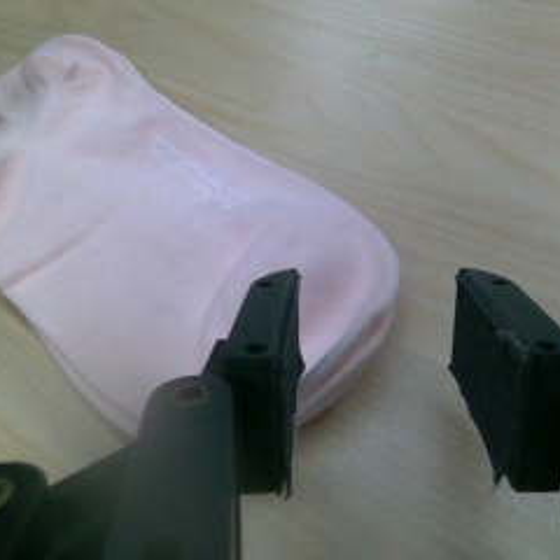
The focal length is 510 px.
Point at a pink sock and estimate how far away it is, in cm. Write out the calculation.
Position in the image: (117, 215)
Edges: (61, 365), (230, 140)
Span in the image = √((230 − 61)² + (365 − 140)²) = 281 px
Real span ≈ 8.6 cm
Depth = focal length × real span ÷ span in the image = 510 × 8.6 ÷ 281 = 15.6 cm
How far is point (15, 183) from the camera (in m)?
0.162
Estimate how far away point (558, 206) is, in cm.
15.1
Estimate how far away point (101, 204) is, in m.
0.152
